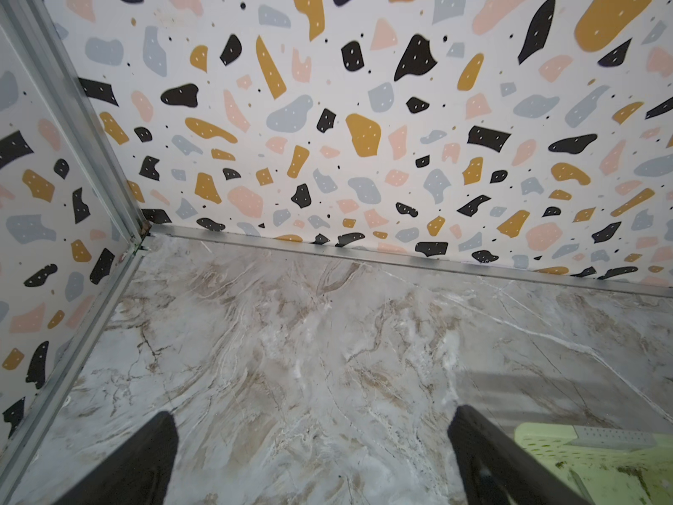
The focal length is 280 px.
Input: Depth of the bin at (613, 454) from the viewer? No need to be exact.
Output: 31 cm
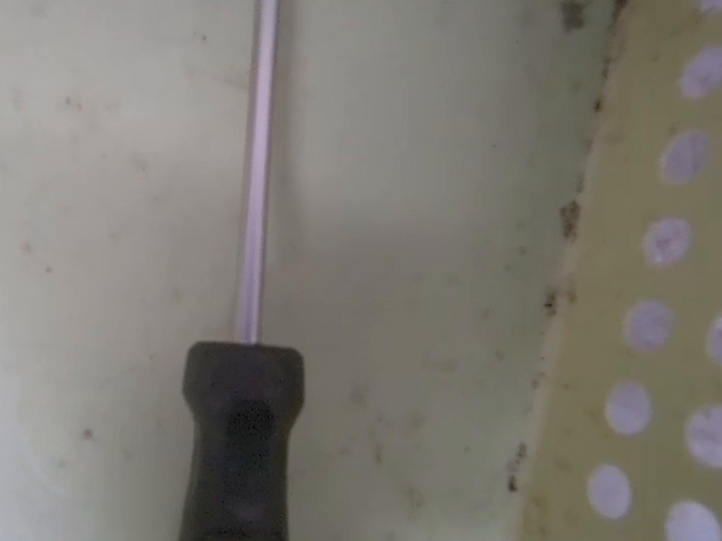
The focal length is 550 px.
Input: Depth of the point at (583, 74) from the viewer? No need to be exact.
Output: 14 cm
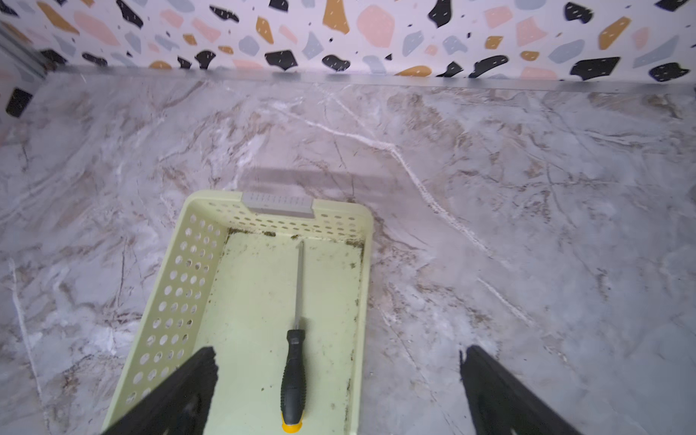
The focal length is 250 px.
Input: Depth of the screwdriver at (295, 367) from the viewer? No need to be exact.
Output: 27 cm
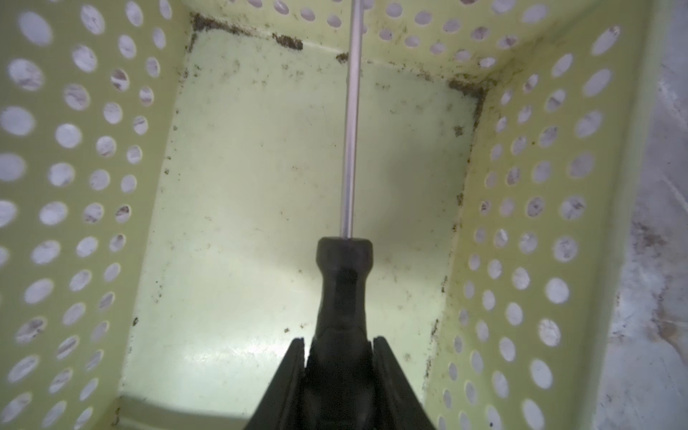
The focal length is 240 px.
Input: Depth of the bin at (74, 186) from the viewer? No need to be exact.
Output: 10 cm
